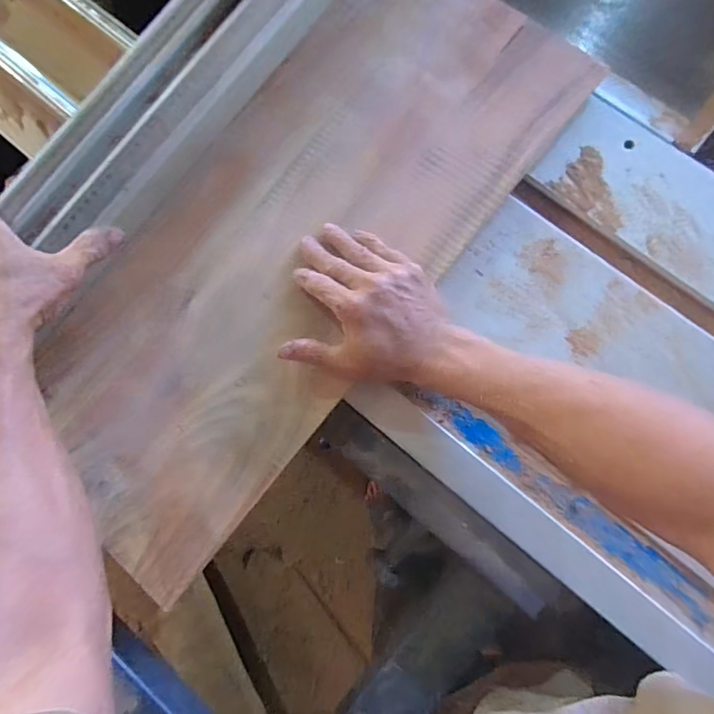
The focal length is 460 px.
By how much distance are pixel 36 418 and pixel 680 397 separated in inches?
21.14

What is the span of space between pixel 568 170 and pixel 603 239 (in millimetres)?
75

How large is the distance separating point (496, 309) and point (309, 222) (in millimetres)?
199

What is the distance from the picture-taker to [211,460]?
0.440 metres

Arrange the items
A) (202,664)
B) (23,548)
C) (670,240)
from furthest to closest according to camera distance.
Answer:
(202,664), (670,240), (23,548)

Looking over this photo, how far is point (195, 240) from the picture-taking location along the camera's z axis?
1.474 feet

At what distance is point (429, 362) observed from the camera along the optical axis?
379 millimetres

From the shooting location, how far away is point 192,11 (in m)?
0.408

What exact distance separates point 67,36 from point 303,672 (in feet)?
4.594

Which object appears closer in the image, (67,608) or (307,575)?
(67,608)

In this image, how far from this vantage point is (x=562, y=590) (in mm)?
412

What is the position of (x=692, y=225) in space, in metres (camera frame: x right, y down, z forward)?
(0.317, -0.125, 0.423)

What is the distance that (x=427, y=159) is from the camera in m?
0.437

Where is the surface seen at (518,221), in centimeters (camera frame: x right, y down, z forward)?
(15.7, -13.3, 43.8)

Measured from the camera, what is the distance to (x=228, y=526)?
43.2 centimetres

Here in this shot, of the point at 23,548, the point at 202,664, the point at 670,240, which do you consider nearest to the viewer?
the point at 23,548

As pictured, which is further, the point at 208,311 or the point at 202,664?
the point at 202,664

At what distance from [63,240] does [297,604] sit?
1.141 metres

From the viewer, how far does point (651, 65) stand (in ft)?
1.460

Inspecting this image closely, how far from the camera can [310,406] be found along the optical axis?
432 mm

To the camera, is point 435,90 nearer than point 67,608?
No

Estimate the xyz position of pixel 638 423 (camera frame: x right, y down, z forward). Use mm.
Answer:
(178, 41, 292)

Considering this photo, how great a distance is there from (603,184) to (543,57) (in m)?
0.137
